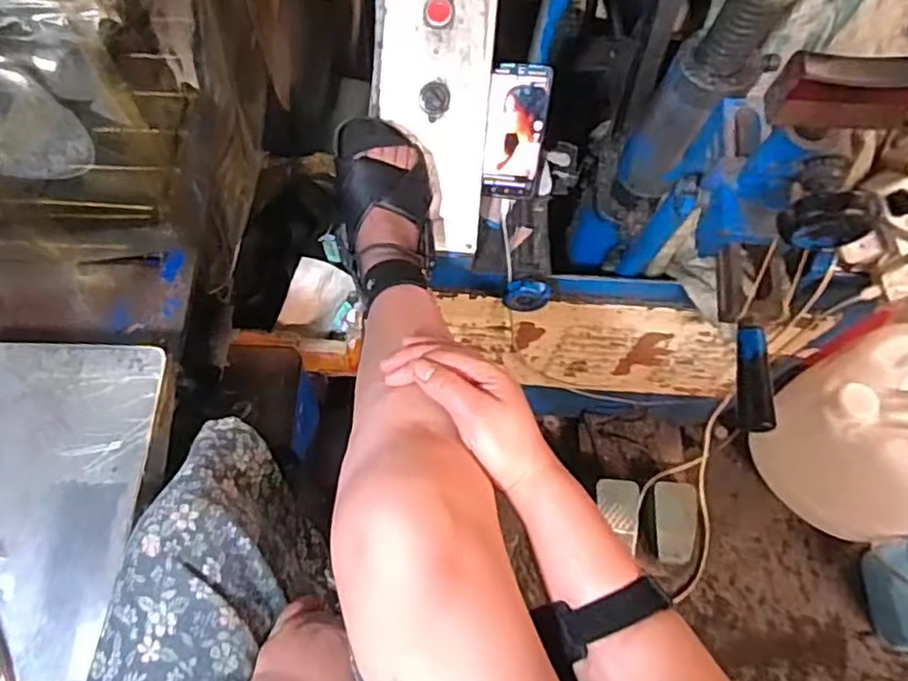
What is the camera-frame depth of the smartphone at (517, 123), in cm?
81.7
